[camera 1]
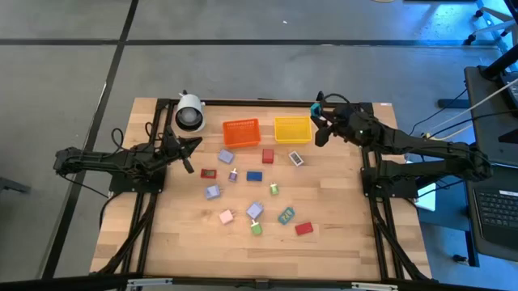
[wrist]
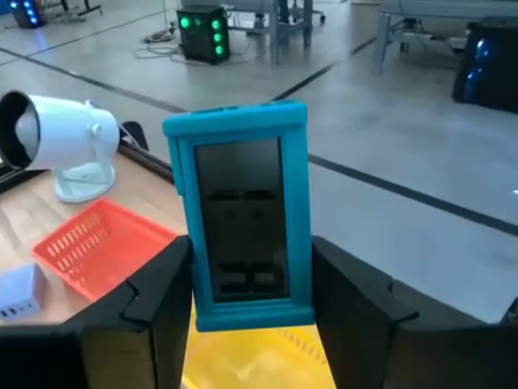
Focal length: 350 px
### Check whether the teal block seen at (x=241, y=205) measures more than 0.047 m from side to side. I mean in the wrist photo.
No

